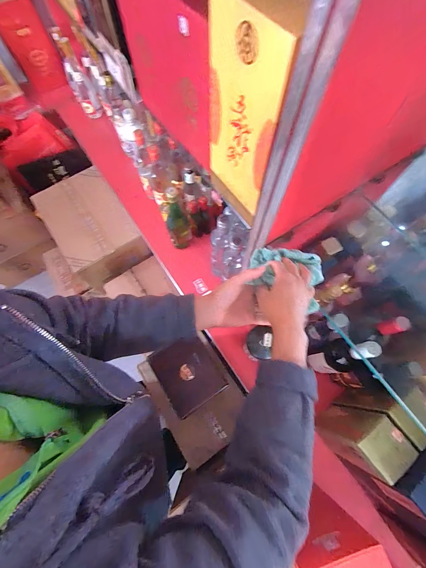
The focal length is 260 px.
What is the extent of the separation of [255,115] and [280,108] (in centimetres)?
6.1

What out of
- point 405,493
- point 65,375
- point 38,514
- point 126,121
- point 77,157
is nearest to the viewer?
point 38,514

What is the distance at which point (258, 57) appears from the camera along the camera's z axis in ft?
0.926

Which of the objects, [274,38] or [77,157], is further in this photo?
[77,157]

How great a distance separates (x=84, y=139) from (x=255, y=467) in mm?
1557

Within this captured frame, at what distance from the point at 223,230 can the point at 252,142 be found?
30.8cm

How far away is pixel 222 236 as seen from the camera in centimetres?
68.0

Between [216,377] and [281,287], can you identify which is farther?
[216,377]

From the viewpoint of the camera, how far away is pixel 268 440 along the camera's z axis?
11.38 inches

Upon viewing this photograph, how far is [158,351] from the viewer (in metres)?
0.596

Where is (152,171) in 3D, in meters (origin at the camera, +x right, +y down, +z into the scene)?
(-0.215, -0.398, 0.911)

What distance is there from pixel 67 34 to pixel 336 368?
147.9 centimetres

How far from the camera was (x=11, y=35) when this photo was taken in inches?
41.12

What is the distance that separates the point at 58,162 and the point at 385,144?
48.55 inches

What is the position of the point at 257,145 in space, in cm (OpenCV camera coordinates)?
(6.2, -19.2, 35.8)

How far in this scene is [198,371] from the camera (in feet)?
1.915

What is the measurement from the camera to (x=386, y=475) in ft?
1.557

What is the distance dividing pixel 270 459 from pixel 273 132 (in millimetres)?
375

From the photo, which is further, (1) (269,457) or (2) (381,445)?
(2) (381,445)

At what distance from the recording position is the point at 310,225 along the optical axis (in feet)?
2.099

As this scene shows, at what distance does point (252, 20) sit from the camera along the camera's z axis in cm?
26.4

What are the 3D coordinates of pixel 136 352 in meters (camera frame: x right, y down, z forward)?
(-0.123, 0.110, 0.415)

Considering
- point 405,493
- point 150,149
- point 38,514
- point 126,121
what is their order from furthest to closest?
point 126,121 → point 150,149 → point 405,493 → point 38,514
